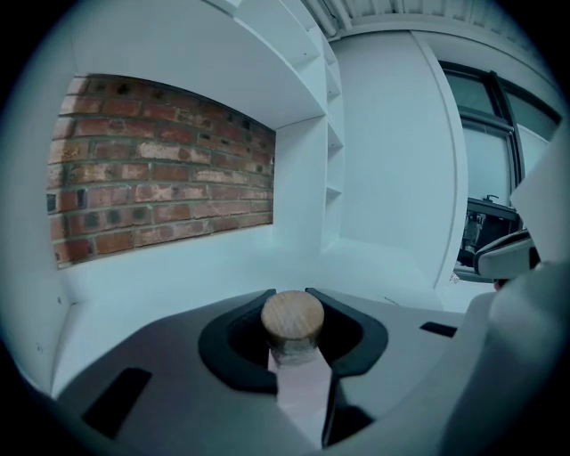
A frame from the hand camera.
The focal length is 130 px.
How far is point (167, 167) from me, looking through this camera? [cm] Roughly 28.5 centimeters from the viewpoint.
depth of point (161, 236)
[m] Maybe 0.301 meters.
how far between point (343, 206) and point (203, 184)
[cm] The distance is about 63.2 centimeters.
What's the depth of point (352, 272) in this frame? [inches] I'd say 13.5 inches.
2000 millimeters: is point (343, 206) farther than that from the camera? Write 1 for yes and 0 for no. 0
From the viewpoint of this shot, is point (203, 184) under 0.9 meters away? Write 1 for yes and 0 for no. 1
